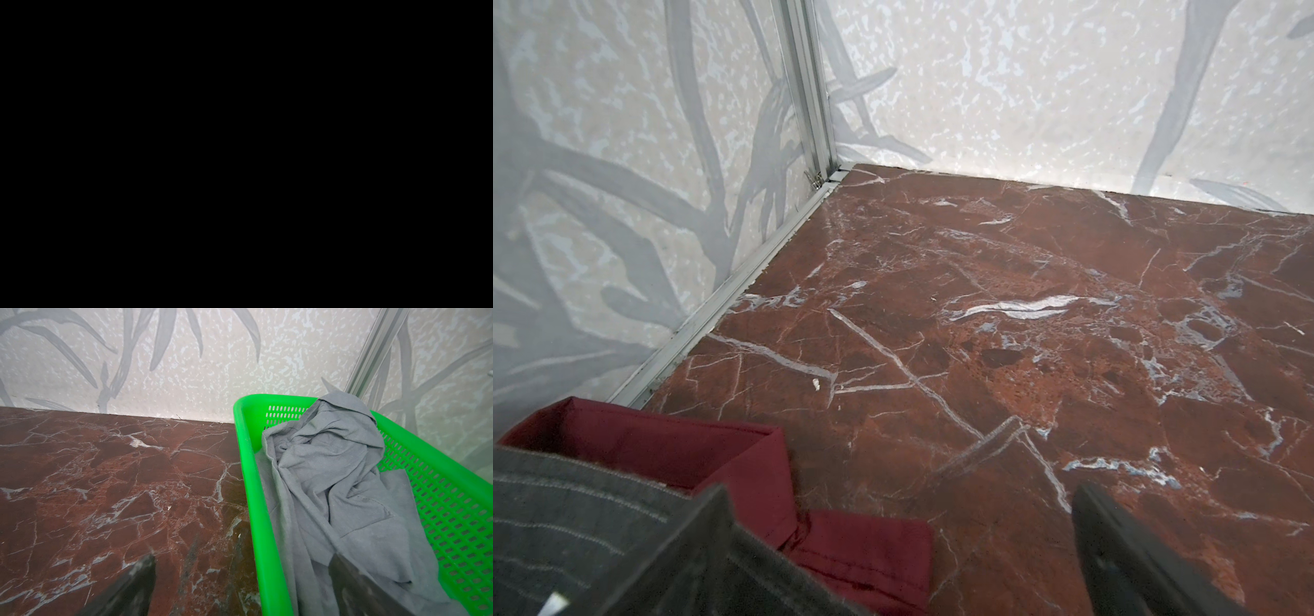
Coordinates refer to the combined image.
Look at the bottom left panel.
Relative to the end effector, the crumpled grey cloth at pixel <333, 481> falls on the right.
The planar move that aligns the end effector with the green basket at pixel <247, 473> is 0.4 inches right and 0.3 inches up.
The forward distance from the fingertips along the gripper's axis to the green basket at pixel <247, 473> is 3.1 inches.
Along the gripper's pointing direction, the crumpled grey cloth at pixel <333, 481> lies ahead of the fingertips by 5.8 inches.
